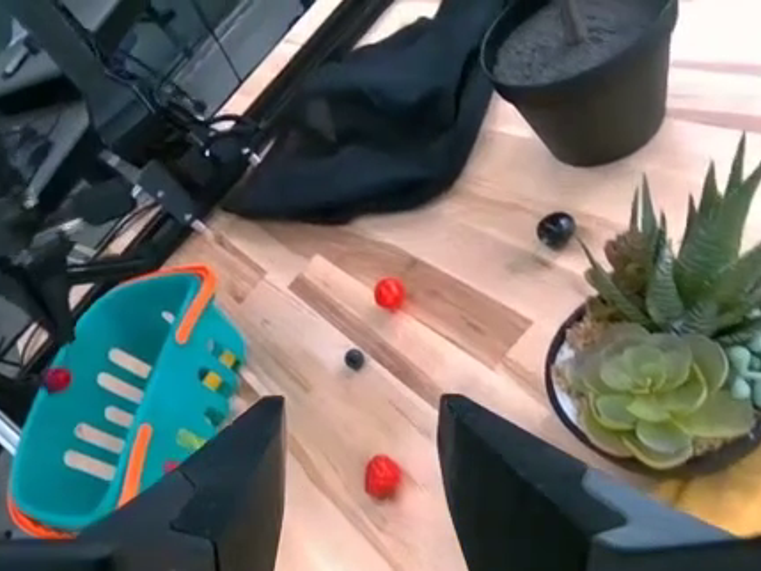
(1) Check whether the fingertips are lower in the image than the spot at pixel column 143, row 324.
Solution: yes
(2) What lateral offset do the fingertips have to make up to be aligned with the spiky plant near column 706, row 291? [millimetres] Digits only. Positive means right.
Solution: +153
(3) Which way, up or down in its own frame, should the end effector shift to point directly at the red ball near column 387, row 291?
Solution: down
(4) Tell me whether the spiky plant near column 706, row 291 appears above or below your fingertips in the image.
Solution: above
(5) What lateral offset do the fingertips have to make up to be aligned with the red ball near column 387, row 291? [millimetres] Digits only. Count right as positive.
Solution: +46
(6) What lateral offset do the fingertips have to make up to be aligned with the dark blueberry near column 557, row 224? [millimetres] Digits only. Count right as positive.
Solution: +155
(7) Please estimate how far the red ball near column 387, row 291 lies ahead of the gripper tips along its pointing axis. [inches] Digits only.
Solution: 13.2
